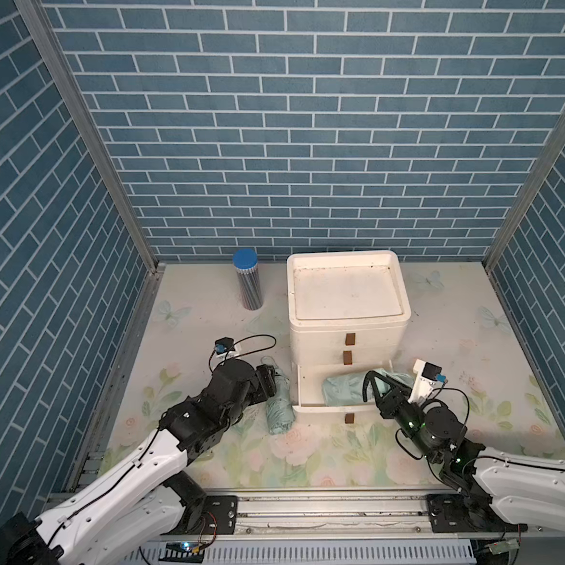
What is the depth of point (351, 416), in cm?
83.8
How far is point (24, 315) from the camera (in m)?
0.703
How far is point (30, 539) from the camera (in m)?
0.427
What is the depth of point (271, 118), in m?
0.891
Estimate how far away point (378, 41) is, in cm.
76.2
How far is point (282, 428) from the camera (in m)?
0.836
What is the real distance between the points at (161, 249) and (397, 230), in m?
0.812
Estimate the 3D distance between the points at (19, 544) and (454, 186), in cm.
117.6
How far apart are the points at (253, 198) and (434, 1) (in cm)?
62.5
